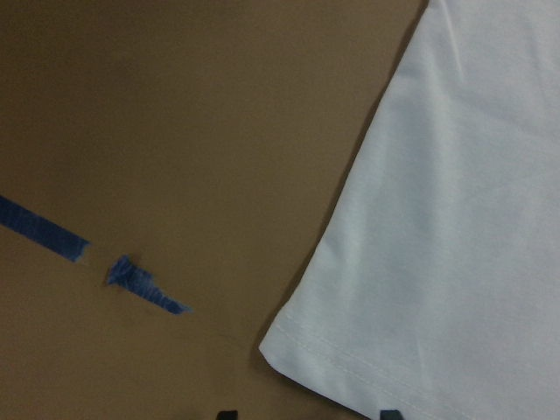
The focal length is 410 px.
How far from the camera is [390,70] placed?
0.173 meters

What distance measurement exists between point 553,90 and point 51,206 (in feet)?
0.715

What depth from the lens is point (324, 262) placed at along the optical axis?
6.69 inches

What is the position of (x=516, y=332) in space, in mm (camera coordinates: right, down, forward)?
(101, 51, 174)

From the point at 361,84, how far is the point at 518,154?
0.244ft

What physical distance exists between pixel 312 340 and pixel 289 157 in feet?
0.251

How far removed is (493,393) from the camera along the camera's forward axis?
173 millimetres

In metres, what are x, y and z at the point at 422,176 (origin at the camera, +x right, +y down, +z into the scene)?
(0.060, -0.015, 0.173)

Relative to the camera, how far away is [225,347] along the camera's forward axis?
167 mm

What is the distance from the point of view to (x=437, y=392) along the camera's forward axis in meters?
0.171

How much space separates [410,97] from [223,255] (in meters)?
0.104

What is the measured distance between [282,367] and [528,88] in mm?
159

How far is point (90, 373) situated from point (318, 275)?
0.101 meters

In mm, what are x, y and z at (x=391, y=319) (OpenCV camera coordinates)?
(47, 45, 171)

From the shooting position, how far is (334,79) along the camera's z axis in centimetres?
17.1

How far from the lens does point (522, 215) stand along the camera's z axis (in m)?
0.175

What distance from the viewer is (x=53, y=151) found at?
0.541 feet

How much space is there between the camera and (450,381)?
172mm
